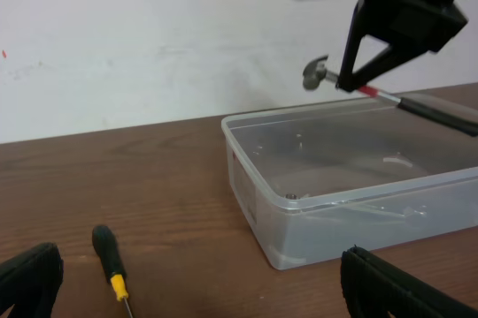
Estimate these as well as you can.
1. How far should you strafe to line up with the container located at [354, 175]?
right: 220mm
2. Could you work out how far sideways the hand must move to line up with the hammer?
right: 123mm
3. Looking down the gripper's axis, how far ahead of the tips is the container?
roughly 291mm
